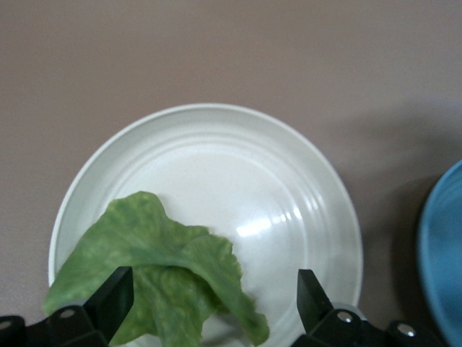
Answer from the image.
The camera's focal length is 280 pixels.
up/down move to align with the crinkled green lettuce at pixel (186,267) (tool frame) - up by 0.4in
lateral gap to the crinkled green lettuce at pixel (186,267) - left by 0.7in
